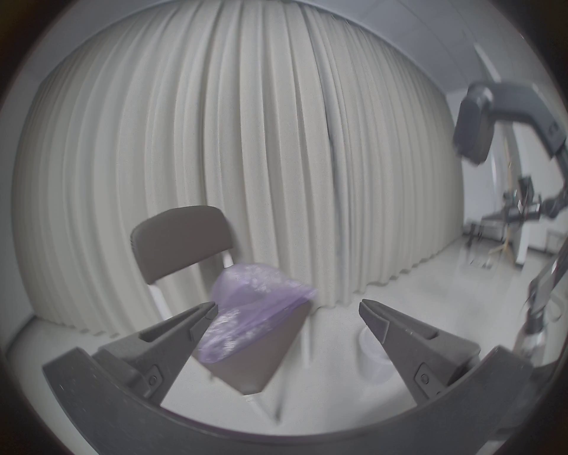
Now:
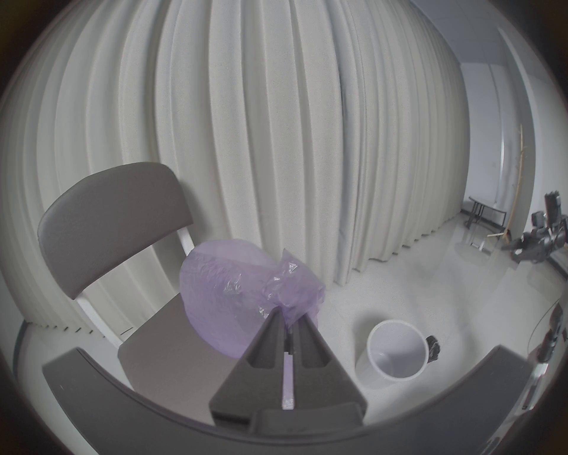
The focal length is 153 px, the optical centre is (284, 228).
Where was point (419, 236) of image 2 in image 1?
[417, 261]
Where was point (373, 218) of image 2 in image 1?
[367, 247]
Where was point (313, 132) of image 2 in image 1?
[314, 185]
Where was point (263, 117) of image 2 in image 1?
[279, 176]
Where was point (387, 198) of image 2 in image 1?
[379, 229]
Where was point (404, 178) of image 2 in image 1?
[392, 211]
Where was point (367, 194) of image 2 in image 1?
[360, 227]
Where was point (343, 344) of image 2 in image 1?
[347, 351]
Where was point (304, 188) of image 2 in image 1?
[308, 225]
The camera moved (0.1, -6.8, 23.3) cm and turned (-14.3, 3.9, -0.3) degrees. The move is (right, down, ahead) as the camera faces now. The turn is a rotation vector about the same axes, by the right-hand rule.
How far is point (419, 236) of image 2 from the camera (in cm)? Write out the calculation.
Same point in image 1: (417, 261)
Lens distortion: too large to triangulate
Depth by eye ≈ 127.1 cm
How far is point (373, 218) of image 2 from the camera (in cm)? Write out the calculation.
Same point in image 1: (367, 247)
Lens distortion: too large to triangulate
Depth by eye ≈ 85.1 cm
